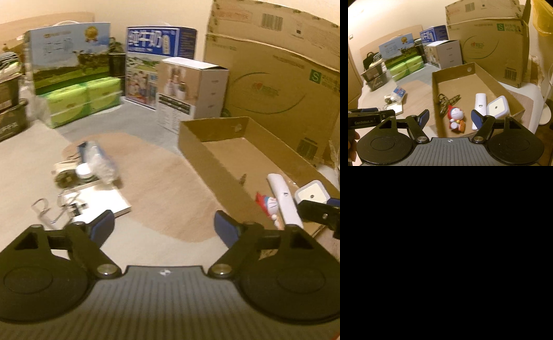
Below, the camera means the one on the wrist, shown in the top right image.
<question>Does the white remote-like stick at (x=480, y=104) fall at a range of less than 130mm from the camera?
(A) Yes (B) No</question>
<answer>B</answer>
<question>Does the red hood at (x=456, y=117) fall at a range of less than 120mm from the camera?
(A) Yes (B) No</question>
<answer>B</answer>
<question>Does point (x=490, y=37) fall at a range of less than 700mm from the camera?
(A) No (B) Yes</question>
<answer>B</answer>
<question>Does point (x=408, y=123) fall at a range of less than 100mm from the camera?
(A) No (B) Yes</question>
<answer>B</answer>
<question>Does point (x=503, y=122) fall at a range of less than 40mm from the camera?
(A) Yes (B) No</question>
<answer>B</answer>
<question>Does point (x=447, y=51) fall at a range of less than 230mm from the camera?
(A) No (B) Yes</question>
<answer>A</answer>
